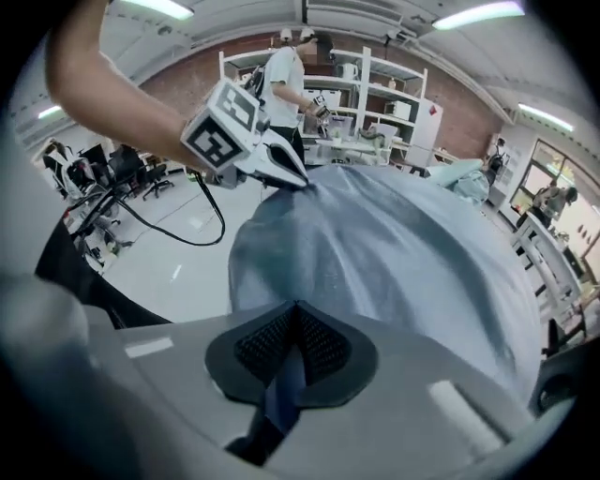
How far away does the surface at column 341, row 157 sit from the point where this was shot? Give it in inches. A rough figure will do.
83 in
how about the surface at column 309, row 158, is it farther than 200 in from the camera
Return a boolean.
false
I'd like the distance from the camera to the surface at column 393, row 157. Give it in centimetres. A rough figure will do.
196 cm
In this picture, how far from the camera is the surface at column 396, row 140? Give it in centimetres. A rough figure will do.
179 cm
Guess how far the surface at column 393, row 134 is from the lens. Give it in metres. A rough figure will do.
1.45 m
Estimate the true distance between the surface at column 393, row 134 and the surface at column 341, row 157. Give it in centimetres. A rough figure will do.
87 cm
